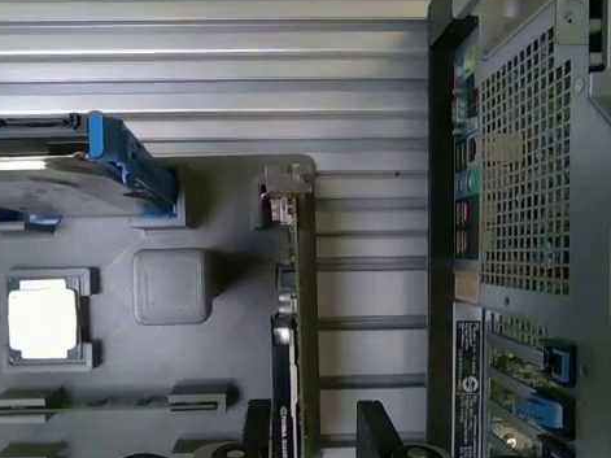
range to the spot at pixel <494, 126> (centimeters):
27.5
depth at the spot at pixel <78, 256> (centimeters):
32.2
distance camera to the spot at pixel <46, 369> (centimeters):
30.8
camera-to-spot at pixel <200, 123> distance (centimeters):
34.0
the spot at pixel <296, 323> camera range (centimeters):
26.4
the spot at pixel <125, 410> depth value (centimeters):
31.3
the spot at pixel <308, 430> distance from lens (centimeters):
28.3
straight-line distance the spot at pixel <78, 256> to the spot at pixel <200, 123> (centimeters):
11.7
